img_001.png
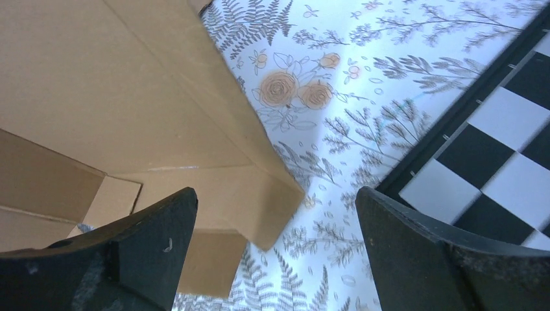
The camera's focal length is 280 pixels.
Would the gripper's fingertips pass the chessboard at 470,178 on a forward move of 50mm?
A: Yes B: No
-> A: Yes
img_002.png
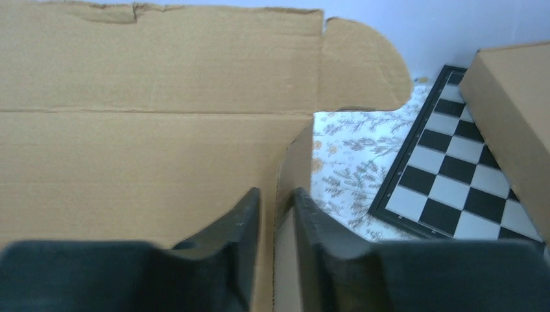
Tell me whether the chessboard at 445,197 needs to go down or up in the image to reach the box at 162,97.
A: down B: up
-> B: up
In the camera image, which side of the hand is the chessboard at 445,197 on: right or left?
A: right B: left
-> A: right
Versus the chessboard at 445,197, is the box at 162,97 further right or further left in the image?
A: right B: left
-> B: left
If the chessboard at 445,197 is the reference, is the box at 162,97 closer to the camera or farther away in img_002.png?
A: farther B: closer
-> B: closer
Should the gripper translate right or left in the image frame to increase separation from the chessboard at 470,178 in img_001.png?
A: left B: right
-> A: left
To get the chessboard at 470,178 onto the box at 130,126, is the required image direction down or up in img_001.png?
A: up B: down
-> A: up
